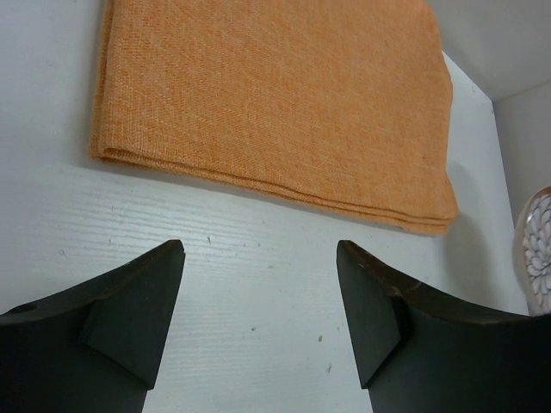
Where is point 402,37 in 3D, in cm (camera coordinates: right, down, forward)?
(17.7, -24.6, 47.2)

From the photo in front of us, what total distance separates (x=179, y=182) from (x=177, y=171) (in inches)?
0.69

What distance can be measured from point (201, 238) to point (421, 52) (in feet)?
1.44

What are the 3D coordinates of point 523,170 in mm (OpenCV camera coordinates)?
(532, -88, 720)

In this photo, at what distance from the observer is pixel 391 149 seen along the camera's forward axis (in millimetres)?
389

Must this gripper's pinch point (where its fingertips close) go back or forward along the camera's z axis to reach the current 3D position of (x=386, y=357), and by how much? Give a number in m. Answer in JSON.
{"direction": "back", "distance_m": 0.061}

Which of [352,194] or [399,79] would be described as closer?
[352,194]

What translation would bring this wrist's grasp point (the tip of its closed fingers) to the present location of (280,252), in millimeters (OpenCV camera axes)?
(8, 17, 126)

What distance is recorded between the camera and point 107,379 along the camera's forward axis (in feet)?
0.27

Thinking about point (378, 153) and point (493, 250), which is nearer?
point (378, 153)

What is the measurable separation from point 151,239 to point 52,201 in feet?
0.19

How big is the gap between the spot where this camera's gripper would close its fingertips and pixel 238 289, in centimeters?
10.5

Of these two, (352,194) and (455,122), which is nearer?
(352,194)

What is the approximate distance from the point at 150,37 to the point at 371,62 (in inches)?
11.42

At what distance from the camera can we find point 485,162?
25.46 inches

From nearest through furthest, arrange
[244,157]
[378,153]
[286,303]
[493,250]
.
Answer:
[244,157]
[286,303]
[378,153]
[493,250]

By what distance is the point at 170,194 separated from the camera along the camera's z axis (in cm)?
22.6

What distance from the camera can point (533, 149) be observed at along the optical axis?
715 mm

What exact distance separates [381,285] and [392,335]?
14mm

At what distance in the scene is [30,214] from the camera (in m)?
0.17

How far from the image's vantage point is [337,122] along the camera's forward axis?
1.134 feet

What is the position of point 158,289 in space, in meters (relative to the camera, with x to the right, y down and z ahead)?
(-0.042, 0.028, 0.119)

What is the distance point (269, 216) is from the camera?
27.6 cm

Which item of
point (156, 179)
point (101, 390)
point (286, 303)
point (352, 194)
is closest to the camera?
point (101, 390)

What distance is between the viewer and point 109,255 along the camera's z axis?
0.20m

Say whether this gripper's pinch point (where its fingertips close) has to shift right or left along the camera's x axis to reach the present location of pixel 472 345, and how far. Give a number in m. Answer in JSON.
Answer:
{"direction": "right", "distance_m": 0.036}

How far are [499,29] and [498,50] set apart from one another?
56 millimetres
